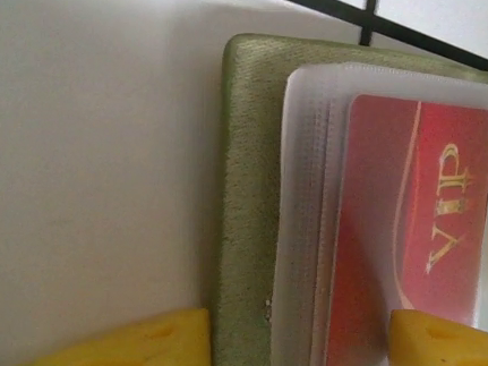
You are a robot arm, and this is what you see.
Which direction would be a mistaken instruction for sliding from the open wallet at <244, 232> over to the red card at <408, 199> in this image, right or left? left
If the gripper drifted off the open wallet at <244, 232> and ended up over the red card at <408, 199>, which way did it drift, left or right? right
